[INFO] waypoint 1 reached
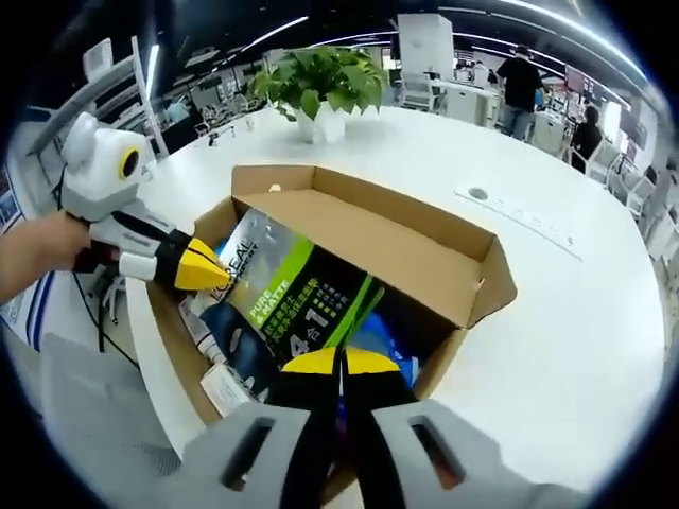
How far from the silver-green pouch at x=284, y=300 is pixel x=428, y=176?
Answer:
Looks like 15.0 in.
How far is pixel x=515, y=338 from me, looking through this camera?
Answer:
Roughly 6.9 in from the viewpoint.
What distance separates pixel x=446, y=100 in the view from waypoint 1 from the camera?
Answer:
Pixel x=446, y=100 in the view from waypoint 1 sits about 87.7 in away.
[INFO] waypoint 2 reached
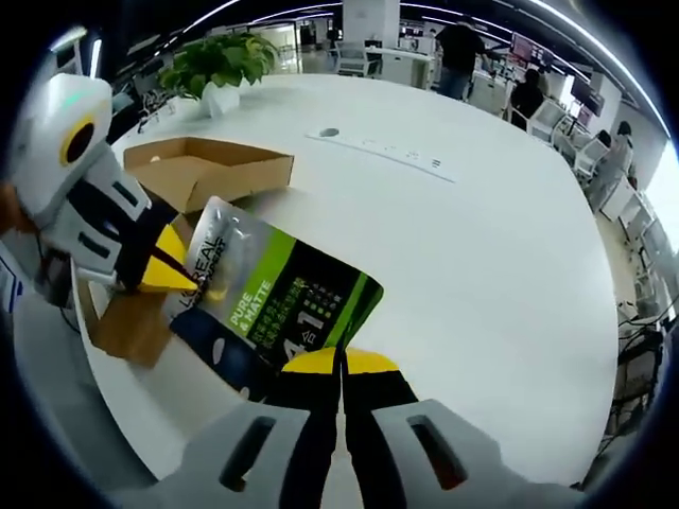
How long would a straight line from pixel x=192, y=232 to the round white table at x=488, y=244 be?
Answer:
Close to 13.0 in.
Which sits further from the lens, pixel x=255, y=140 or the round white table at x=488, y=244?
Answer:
My answer is pixel x=255, y=140.
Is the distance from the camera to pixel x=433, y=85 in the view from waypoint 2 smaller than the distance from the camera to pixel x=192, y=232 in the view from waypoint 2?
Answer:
no
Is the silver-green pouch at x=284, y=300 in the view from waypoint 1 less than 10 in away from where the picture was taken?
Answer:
yes
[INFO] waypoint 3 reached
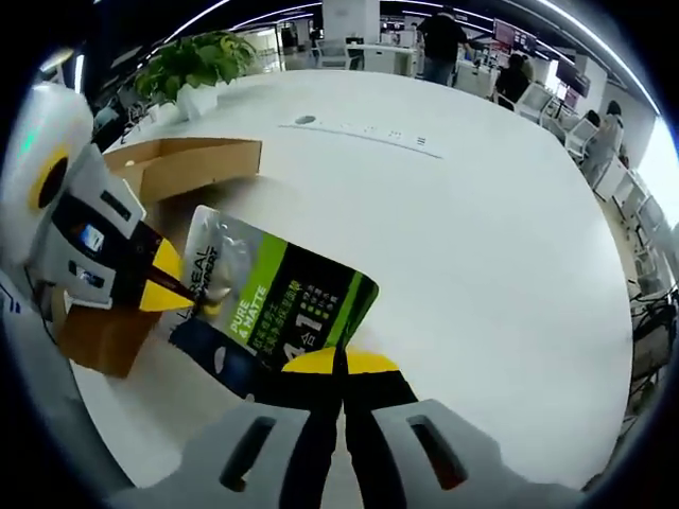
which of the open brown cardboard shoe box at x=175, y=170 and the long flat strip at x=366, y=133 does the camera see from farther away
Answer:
My answer is the long flat strip.
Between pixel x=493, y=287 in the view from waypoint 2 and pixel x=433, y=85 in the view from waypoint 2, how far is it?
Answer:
114.5 in
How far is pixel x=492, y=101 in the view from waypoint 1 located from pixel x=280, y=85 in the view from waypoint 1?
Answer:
It comes to 117.5 in.
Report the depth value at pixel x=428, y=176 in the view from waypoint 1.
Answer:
Maybe 16.0 in.
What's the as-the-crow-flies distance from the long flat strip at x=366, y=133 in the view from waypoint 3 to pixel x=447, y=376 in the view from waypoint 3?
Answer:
About 13.4 in, straight-line.
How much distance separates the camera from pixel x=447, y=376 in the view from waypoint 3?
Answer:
5.1 in or so.
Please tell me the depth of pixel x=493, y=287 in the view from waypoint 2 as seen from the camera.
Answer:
Pixel x=493, y=287 in the view from waypoint 2 sits about 8.1 in away.
